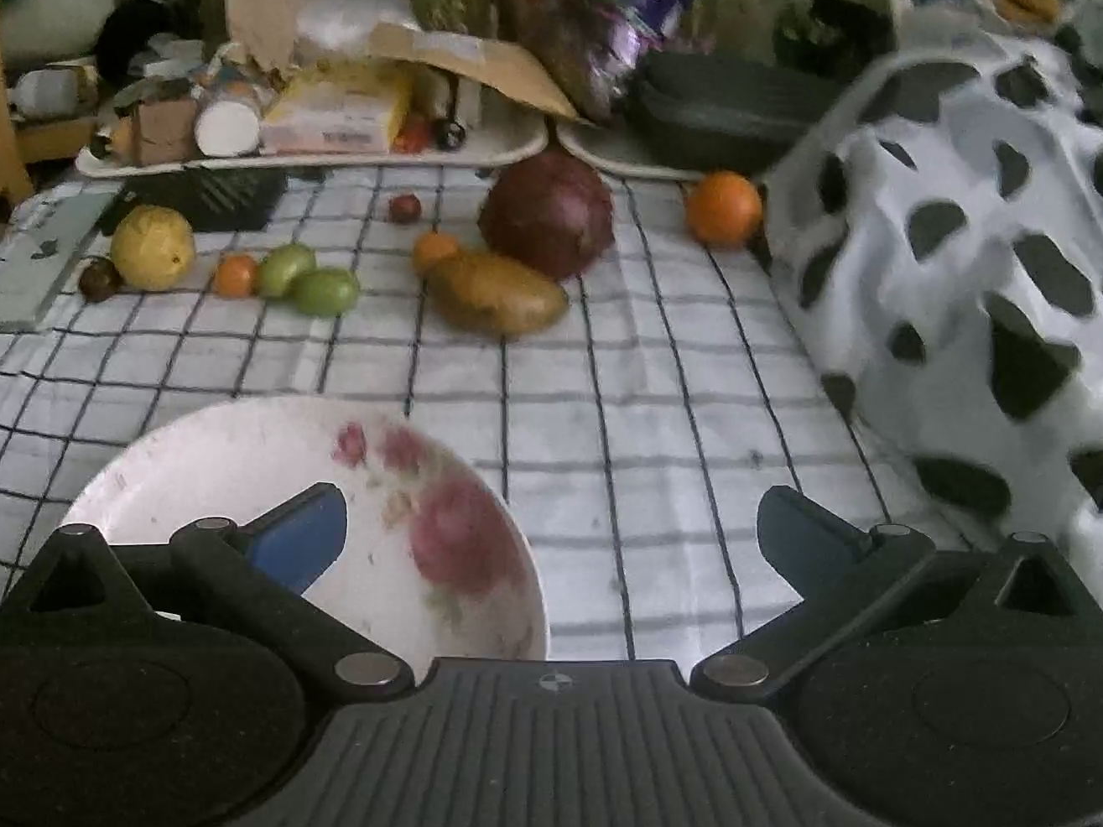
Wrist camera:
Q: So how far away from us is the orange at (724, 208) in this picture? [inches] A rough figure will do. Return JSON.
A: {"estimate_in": 16}
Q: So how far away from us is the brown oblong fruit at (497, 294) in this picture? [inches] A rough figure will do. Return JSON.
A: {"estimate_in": 13}
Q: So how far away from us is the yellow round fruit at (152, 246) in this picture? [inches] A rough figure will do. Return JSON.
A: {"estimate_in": 12}
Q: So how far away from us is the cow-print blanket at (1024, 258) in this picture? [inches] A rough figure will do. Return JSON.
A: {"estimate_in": 12}
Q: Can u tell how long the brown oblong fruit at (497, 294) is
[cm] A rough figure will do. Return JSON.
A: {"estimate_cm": 8}
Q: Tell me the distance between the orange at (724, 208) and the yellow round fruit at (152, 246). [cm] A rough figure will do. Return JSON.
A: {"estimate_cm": 36}
